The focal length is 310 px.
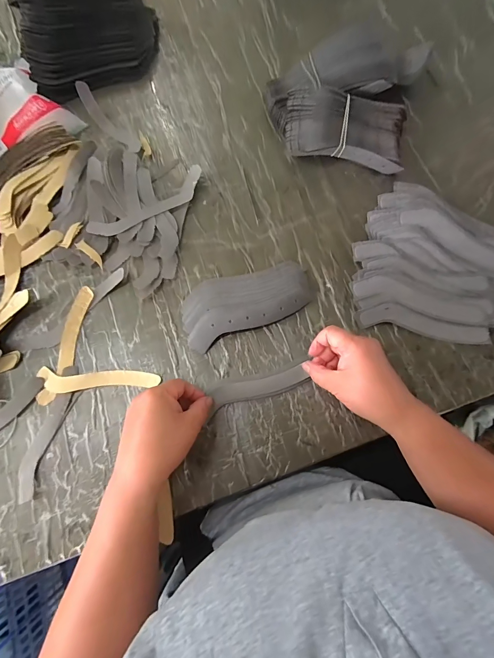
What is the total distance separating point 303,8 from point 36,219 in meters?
0.599

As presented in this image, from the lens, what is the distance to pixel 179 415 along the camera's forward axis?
1.046 ft

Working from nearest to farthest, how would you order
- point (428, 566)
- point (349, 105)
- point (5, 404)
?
point (428, 566) → point (5, 404) → point (349, 105)

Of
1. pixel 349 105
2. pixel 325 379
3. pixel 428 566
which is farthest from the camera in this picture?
pixel 349 105

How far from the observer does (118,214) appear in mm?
446

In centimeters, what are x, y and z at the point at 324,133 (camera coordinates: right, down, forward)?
(10.9, -27.4, 43.7)

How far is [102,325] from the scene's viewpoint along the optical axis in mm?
411

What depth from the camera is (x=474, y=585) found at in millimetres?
187

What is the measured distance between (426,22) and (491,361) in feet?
1.966

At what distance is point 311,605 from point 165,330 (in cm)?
30.9

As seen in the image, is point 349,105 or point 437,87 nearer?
point 349,105

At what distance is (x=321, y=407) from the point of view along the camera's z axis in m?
0.376

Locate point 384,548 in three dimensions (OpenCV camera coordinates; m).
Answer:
(0.096, 0.154, 0.217)

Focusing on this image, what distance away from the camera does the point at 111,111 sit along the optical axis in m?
0.500

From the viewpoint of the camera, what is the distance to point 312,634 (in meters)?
0.181

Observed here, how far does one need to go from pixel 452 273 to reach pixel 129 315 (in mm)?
426

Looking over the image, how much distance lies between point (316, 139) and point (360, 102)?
3.37 inches

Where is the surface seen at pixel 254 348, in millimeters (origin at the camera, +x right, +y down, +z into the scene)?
(10, 25, 398)

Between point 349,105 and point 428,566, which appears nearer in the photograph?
point 428,566

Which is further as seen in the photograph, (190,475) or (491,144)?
(491,144)

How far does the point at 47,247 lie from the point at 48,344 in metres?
0.138

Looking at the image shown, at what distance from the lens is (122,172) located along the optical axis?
0.448m

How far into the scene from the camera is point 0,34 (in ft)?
1.779
